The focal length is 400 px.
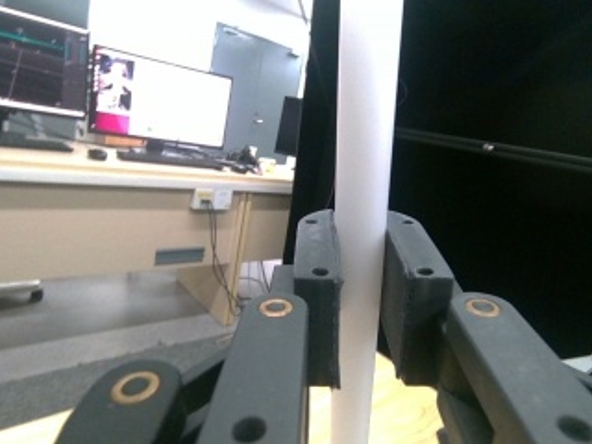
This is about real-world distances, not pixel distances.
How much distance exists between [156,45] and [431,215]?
400.1cm

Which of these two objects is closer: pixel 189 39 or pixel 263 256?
pixel 263 256

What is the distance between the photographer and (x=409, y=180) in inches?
57.96

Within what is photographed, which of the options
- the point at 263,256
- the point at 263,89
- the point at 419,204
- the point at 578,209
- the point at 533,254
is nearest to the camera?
the point at 578,209

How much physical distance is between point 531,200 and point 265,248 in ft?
3.90

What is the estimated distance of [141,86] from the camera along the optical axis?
1766mm

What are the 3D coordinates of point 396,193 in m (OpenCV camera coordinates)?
(0.388, -0.110, 1.526)

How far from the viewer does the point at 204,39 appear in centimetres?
462.0

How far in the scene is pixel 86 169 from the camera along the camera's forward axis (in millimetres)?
1415

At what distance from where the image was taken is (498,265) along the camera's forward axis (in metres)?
1.23

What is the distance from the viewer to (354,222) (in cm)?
9.4

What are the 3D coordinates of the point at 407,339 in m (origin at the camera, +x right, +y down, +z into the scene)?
(0.023, 0.024, 0.081)

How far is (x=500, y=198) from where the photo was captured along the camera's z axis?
121.2cm

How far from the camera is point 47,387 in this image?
1380mm

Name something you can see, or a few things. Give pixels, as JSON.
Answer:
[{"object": "strip", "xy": [367, 119]}]

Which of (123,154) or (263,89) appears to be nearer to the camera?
(123,154)

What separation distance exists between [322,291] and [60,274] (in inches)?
64.40

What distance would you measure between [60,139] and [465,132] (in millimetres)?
1597
